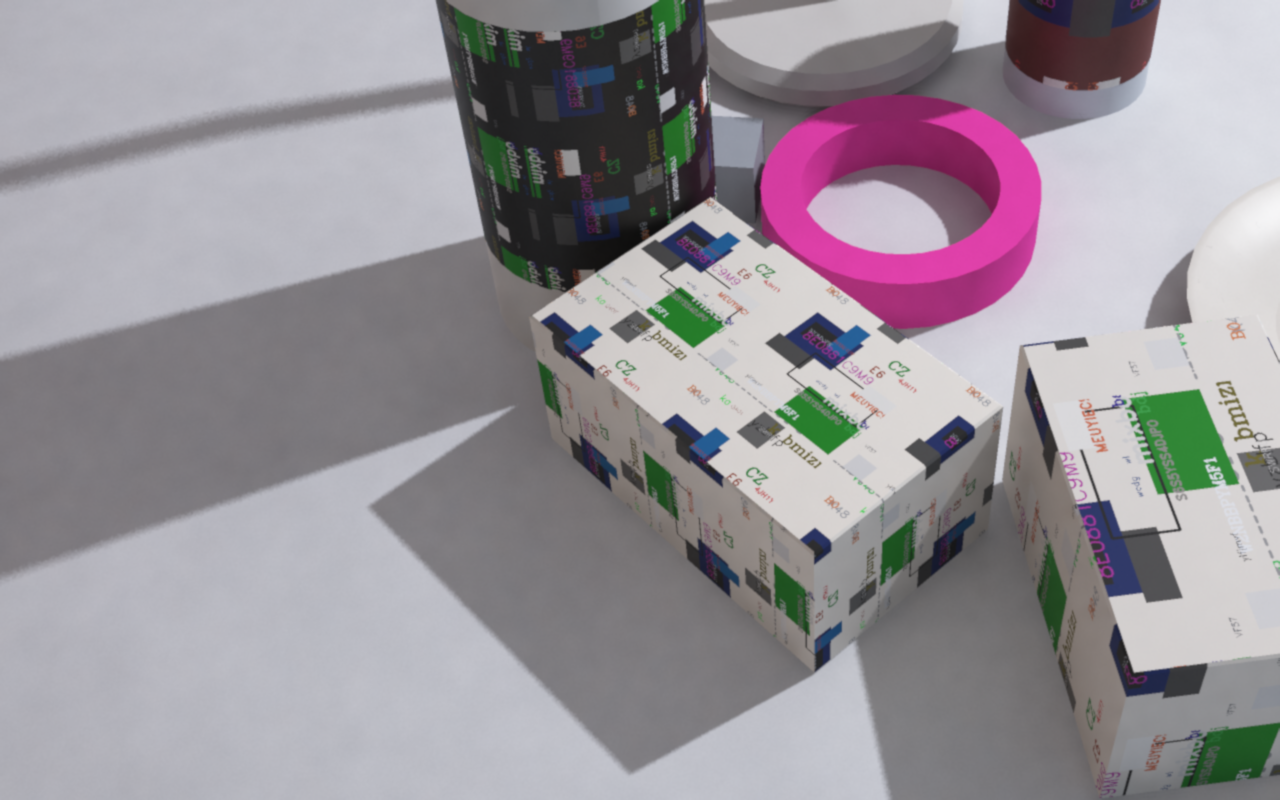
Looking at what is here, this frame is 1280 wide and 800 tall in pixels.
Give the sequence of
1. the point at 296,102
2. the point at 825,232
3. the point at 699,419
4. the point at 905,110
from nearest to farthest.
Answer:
the point at 699,419 → the point at 825,232 → the point at 905,110 → the point at 296,102

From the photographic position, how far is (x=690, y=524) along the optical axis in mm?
558

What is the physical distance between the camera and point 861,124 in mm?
679

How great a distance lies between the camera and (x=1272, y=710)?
18.83 inches

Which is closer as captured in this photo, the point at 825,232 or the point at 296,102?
the point at 825,232

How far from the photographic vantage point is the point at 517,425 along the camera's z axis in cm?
62.3

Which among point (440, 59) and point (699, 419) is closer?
point (699, 419)

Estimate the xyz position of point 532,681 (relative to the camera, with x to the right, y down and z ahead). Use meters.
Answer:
(-0.035, 0.091, 0.552)

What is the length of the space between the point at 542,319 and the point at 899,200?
0.188m

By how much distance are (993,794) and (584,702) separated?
0.427 ft

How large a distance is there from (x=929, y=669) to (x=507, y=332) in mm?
213

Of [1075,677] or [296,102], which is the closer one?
[1075,677]

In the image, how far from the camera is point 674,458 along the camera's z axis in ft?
1.763

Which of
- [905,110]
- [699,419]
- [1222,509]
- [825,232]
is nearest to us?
[1222,509]

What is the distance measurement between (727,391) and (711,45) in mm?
246

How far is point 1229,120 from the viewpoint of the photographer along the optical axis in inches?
27.52

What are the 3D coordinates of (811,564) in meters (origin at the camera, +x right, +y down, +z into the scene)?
(0.050, 0.048, 0.500)

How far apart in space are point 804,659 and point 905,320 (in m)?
0.151

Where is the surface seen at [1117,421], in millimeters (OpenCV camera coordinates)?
(144, 6, 512)

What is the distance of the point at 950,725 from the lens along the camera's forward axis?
52.9cm

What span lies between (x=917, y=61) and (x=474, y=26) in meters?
0.252

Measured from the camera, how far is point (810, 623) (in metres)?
0.525

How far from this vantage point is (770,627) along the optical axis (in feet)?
1.813
